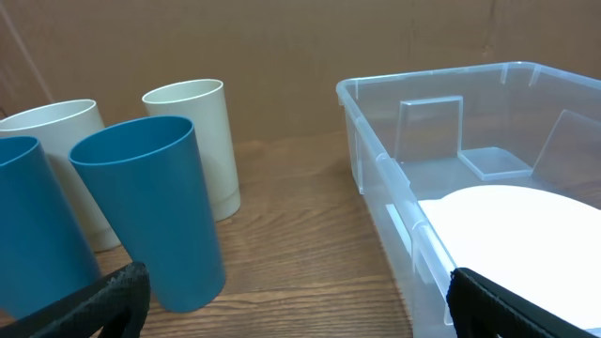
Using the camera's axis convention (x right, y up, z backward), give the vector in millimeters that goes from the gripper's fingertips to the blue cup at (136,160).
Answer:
[-108, 40, -104]
